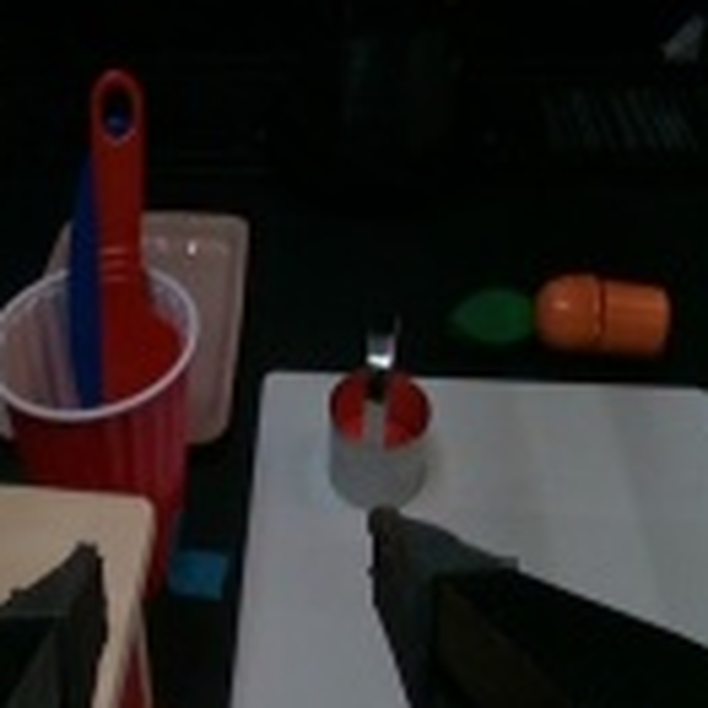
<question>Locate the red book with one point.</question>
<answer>There isn't a red book in this view.</answer>
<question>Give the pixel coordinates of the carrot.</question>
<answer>(597, 305)</answer>
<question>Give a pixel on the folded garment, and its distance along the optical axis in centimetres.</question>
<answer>This photo doesn't show any folded garment.</answer>
